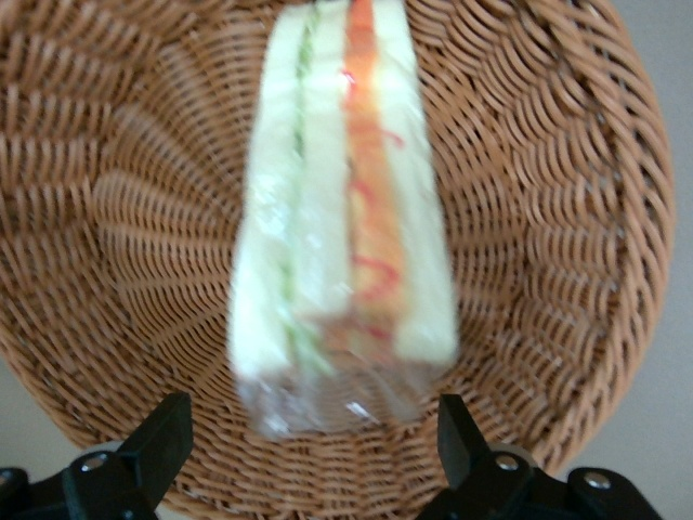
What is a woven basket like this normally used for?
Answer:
Holding or serving food and other items.
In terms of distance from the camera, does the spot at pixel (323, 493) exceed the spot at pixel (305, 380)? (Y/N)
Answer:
Y
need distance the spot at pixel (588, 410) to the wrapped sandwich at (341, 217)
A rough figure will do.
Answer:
~134 millimetres
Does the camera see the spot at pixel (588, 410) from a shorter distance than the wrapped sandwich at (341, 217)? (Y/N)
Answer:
N
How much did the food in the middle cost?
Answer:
Can't tell from the photo.
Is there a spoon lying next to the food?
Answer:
No, there is no spoon in view.
